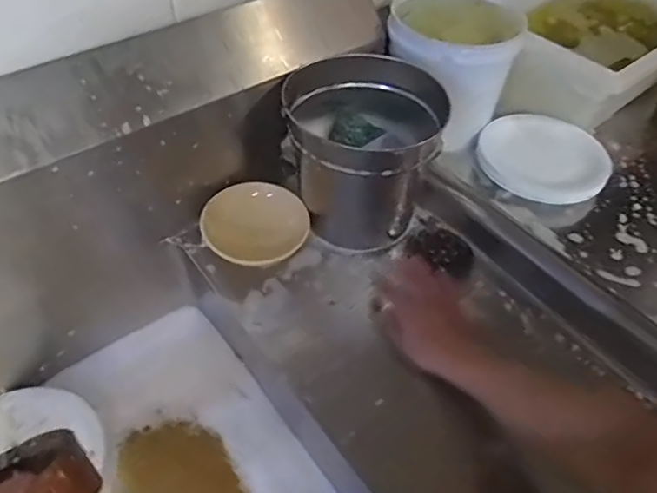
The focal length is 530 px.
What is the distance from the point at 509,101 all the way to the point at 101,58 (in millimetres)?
625

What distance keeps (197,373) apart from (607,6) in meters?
0.999

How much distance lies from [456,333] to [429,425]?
10.7cm

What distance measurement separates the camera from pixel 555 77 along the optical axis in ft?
2.649

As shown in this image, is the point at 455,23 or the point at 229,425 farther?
the point at 455,23

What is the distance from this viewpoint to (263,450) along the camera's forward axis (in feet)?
2.379

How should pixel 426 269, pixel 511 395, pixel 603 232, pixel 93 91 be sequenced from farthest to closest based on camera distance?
pixel 603 232 → pixel 426 269 → pixel 93 91 → pixel 511 395

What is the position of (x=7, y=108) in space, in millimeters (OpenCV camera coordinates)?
(-335, -144, 557)

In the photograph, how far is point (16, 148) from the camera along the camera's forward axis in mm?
559

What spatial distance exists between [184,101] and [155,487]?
0.478 metres

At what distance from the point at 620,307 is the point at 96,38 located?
0.683 m

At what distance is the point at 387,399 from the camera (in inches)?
23.98

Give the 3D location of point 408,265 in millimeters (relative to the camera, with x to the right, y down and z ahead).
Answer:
(99, 23, 659)

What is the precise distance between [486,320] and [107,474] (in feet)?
1.764

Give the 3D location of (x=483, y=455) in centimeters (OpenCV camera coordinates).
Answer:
(16.8, 22.6, 57.9)

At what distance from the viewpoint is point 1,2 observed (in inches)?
20.79

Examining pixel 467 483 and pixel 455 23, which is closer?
pixel 467 483

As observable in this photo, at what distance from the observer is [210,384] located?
0.786 metres

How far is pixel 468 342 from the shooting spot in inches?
23.75

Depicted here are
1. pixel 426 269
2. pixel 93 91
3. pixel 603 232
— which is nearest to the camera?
pixel 93 91

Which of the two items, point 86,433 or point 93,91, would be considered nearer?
point 93,91

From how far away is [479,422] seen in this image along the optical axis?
23.45 inches

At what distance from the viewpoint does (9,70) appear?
0.560 metres
